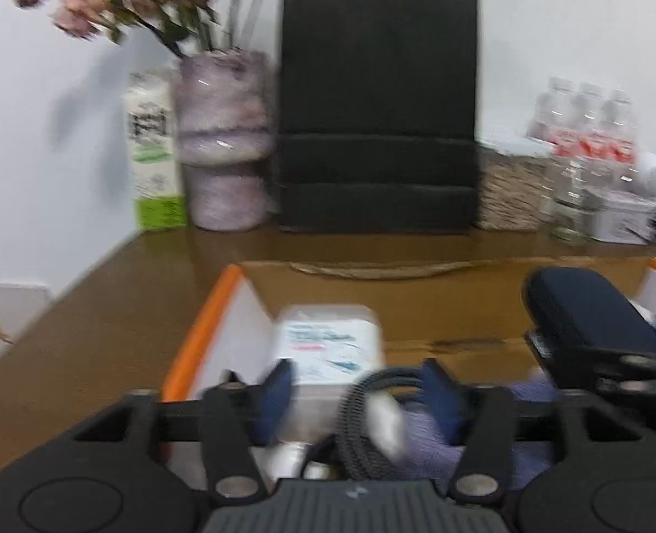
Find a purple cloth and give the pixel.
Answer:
[426, 437]

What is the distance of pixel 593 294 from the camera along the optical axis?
0.153 meters

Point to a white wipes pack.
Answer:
(328,344)

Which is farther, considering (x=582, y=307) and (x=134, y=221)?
(x=134, y=221)

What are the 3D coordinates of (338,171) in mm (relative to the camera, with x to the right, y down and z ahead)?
(13, -119, 503)

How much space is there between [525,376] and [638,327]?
12.9cm

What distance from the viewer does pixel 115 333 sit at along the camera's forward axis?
31.9 cm

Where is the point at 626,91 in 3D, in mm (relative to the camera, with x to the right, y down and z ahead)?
(501, -302, 509)

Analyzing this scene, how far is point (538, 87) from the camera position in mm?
533

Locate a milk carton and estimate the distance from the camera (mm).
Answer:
(156, 152), 524 mm

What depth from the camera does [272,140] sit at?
521 mm

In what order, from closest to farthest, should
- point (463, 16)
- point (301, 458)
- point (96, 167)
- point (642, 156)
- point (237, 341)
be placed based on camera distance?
point (301, 458), point (237, 341), point (463, 16), point (642, 156), point (96, 167)

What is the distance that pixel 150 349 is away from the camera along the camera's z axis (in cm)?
29.9

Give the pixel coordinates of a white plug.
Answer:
(388, 427)

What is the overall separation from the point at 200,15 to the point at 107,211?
1.339ft

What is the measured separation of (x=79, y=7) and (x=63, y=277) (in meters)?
0.586

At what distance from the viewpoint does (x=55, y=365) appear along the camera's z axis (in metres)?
0.273

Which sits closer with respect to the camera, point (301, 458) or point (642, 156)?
point (301, 458)

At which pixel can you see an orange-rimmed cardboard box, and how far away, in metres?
(208, 316), 0.202 metres

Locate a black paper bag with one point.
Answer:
(377, 108)

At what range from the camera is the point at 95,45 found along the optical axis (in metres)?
0.552

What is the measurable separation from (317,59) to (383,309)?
0.339 m

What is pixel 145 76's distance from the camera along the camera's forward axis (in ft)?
1.648
